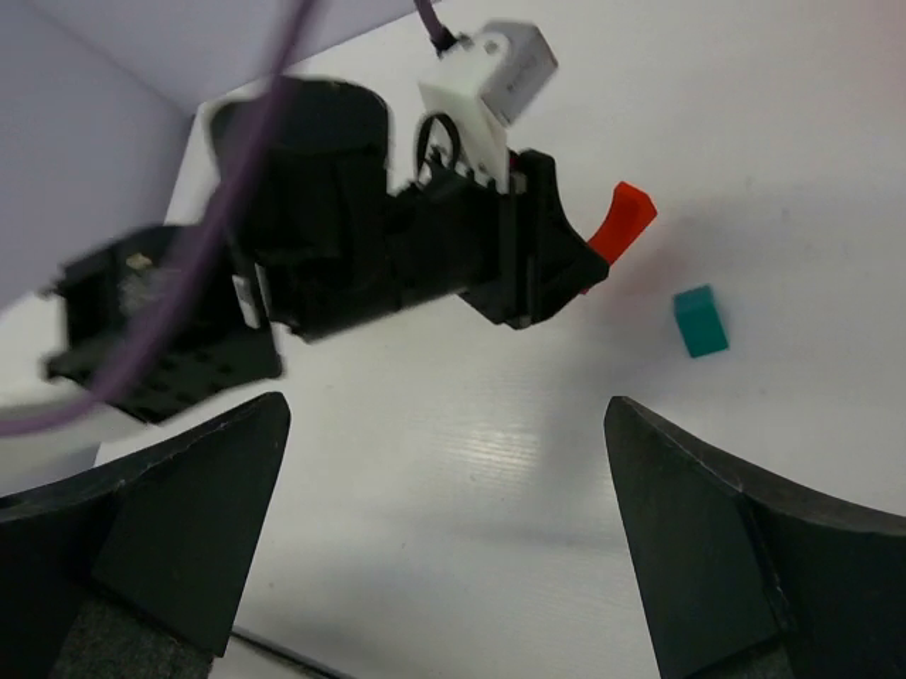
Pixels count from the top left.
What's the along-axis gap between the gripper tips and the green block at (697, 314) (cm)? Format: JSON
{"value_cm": 16}
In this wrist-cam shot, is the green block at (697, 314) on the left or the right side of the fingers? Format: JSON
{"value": "right"}
